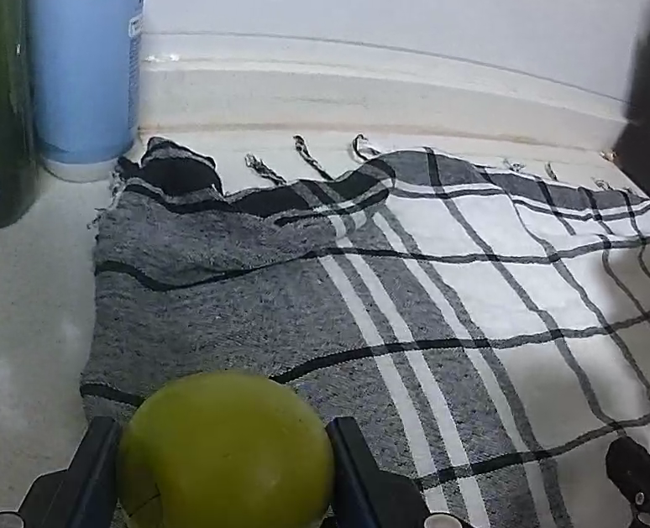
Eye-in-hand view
Which of these is closer to the viewer: the spot at [80, 272] or the spot at [362, 468]? spot at [362, 468]
At what distance from the camera does the green apple near [226, 487] appear? I need it in mm. Roughly is fine. 85
What depth would a depth sensor at the camera report for the spot at [345, 452]? I need it in mm. Roughly is fine. 99
Distance from the green apple near [226, 487] to the spot at [80, 272]? I need it in mm. Roughly is fine. 162
Distance of the spot at [399, 243] from the lens? I need it in mm. Roughly is fine. 284
